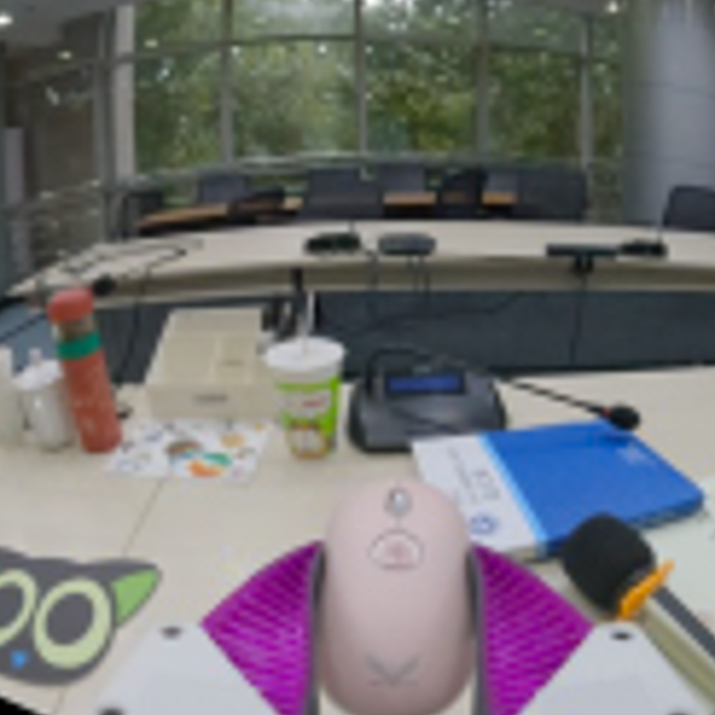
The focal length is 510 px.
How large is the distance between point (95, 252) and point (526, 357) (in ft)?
6.992

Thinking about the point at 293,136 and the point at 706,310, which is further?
the point at 293,136

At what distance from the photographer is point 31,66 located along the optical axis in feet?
13.044

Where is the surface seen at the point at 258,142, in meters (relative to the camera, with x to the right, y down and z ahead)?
(-1.043, -2.199, 4.840)

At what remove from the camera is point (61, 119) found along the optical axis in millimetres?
4294

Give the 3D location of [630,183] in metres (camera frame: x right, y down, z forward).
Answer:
(2.227, -1.454, 3.587)

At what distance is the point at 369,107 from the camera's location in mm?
4799

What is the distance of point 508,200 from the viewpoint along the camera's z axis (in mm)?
3753

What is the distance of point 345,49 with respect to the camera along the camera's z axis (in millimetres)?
4528

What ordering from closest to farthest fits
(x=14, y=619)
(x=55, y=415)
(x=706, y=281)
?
(x=14, y=619) < (x=55, y=415) < (x=706, y=281)

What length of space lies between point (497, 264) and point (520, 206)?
1.570 meters

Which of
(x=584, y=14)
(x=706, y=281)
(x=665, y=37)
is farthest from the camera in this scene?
(x=584, y=14)

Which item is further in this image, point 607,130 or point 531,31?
point 607,130

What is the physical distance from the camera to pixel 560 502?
0.467 metres

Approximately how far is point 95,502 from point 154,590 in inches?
6.99

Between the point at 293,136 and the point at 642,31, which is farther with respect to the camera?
the point at 293,136

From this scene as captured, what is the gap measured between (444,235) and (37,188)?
4.800 meters

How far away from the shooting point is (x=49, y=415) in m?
0.612

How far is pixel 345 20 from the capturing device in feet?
14.411

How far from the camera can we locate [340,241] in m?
1.830

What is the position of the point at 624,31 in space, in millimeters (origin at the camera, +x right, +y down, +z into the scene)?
(2189, -2771, 3177)

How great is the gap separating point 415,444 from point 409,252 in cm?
117.4

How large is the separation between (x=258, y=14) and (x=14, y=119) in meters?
2.933
